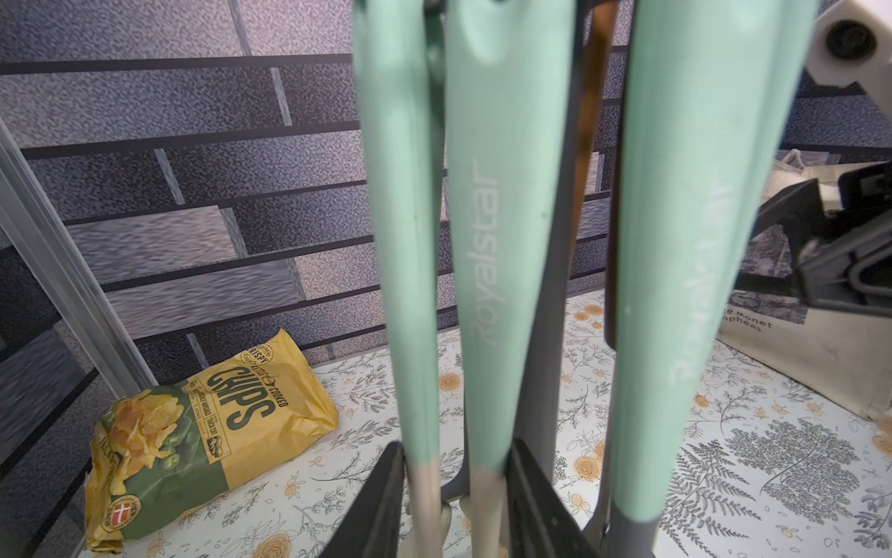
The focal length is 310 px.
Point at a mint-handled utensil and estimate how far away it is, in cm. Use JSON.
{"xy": [397, 37], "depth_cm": 5.6}
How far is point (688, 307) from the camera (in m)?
0.06
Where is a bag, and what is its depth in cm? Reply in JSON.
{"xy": [200, 435], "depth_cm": 36.7}
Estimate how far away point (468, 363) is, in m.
0.07
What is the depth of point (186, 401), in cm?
38.8
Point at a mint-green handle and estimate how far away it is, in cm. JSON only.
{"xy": [717, 56], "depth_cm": 4.9}
